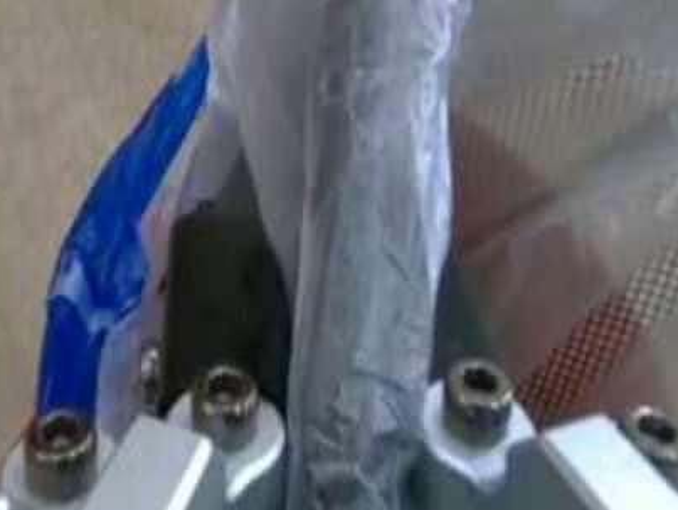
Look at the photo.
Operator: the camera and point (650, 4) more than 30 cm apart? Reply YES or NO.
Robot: NO
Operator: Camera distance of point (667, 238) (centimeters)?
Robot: It's 21 cm away.
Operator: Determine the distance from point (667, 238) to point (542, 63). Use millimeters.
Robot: About 56 mm.
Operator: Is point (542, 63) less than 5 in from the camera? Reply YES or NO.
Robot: NO
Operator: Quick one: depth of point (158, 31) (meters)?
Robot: 0.72 m, roughly.
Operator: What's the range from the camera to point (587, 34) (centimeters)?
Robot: Somewhere near 17 cm.
